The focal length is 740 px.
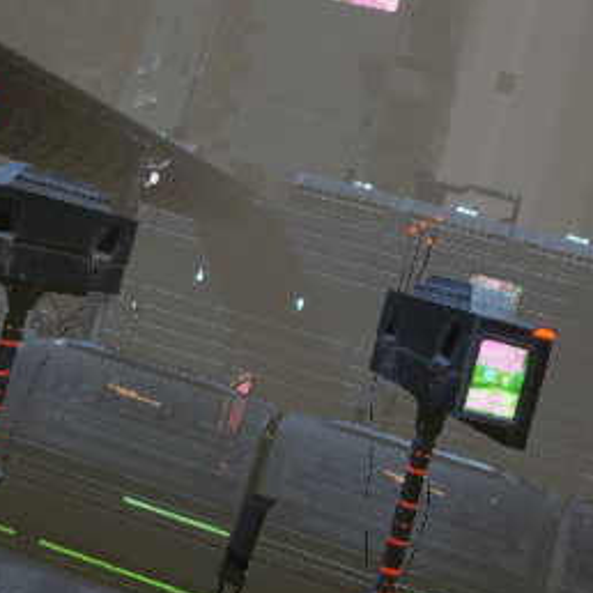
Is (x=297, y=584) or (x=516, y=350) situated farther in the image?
(x=297, y=584)

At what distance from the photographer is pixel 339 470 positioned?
2230 cm

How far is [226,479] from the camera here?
2299 centimetres

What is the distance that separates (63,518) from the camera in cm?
2208

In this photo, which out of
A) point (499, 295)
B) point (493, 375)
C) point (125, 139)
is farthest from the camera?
point (125, 139)

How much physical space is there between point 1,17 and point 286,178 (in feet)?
78.7

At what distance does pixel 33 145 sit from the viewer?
64.6 feet

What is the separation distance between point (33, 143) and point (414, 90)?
36699 millimetres

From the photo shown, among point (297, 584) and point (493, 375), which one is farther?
point (297, 584)

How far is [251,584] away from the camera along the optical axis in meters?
20.9

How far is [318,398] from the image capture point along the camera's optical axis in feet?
125

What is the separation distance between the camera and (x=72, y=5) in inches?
2088

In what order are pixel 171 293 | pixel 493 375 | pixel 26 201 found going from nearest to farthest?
1. pixel 493 375
2. pixel 26 201
3. pixel 171 293

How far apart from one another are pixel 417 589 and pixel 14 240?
14530 millimetres

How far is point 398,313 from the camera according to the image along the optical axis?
10.5m

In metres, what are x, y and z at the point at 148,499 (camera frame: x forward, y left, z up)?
(21.40, 4.10, -5.66)

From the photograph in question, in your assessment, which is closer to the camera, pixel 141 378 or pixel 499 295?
pixel 499 295

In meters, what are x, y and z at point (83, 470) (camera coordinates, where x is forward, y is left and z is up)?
(21.84, 6.01, -4.90)

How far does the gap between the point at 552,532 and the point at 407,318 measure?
12060 millimetres

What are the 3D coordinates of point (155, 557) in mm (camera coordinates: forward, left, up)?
(21548, 3911, -7300)

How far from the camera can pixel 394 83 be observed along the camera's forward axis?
5147 cm

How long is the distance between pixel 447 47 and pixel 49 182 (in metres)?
45.4

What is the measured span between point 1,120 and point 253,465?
11166 millimetres
